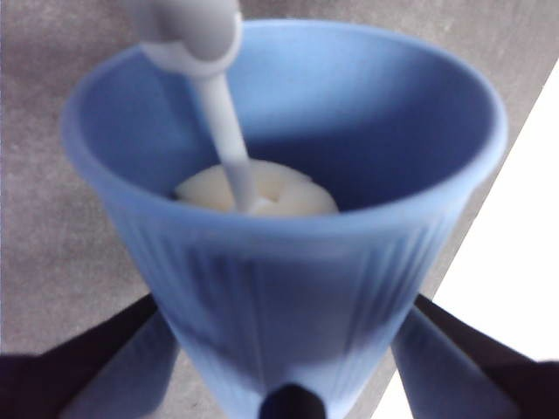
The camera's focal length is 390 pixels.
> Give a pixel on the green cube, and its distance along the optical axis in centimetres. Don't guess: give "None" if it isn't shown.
None
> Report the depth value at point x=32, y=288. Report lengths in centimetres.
17.8
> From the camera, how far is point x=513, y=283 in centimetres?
62.9
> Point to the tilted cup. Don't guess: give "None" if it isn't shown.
x=289, y=262
